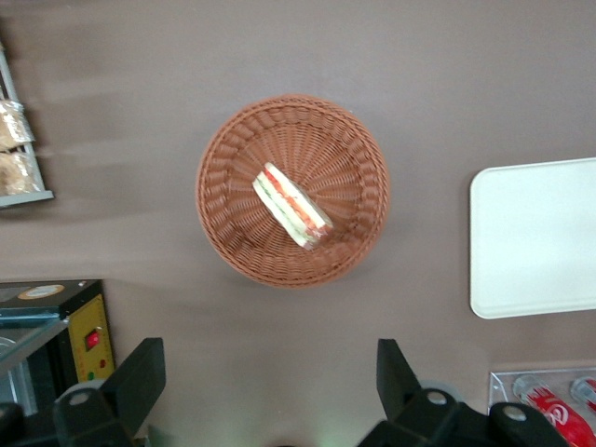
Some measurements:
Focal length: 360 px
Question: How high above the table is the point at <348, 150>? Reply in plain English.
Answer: It's 18 mm up.

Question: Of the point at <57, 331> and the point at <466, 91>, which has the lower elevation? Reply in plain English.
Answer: It's the point at <466, 91>.

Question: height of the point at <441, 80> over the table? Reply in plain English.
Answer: Its height is 0 mm.

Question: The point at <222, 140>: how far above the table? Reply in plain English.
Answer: Its height is 51 mm.

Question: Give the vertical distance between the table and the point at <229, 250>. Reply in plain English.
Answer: Its height is 46 mm.

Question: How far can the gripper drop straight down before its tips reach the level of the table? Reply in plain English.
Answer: The tips are 452 mm up.

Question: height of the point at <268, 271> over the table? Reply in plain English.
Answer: It's 40 mm up.

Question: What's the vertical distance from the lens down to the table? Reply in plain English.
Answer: The camera is at 601 mm.

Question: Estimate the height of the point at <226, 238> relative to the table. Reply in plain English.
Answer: Its height is 37 mm.

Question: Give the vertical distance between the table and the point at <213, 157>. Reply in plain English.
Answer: Its height is 52 mm.

